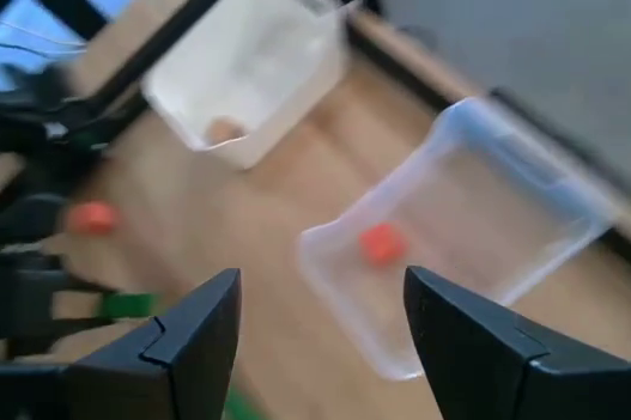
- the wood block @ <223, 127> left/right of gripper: Left
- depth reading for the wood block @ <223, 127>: 437 mm
